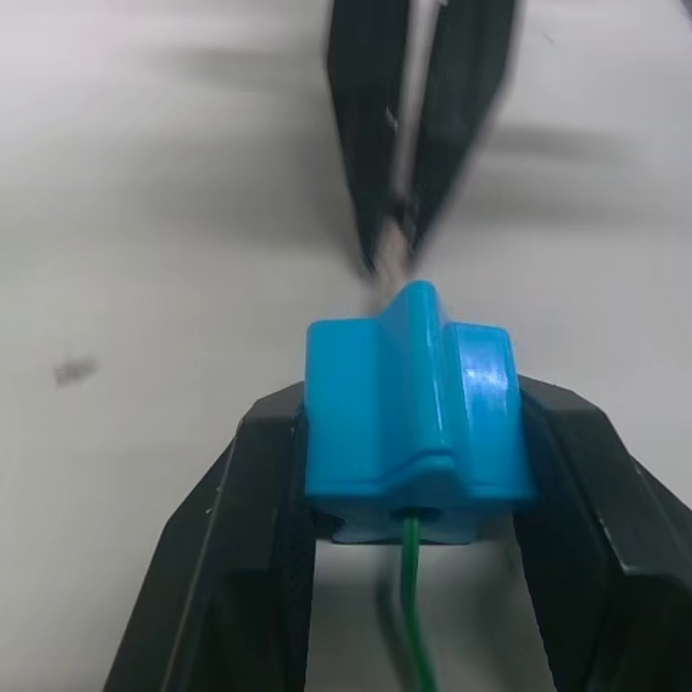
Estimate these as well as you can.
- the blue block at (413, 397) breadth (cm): 3
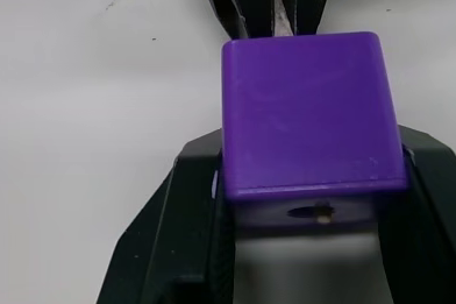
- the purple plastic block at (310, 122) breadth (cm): 3
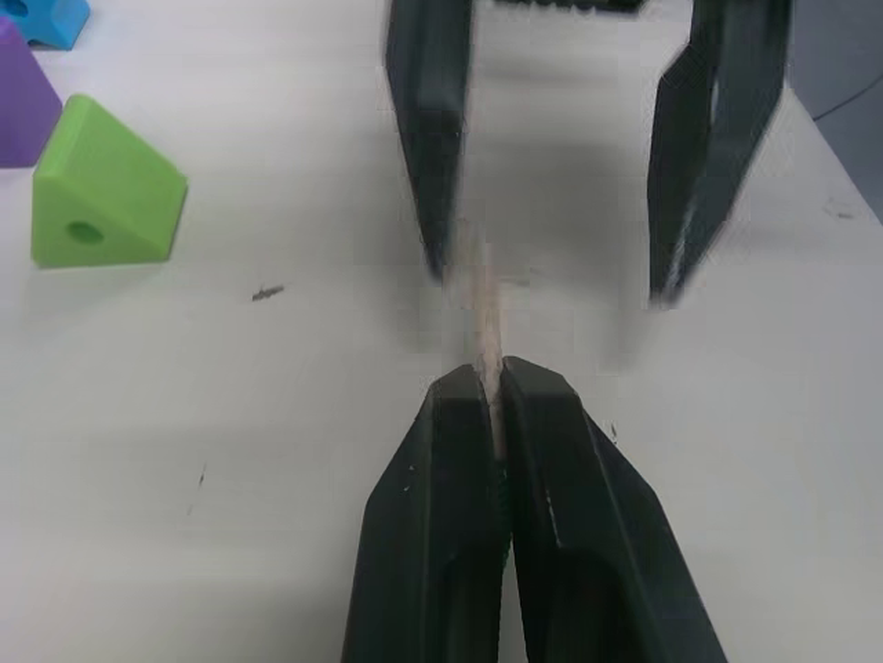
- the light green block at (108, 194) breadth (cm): 4
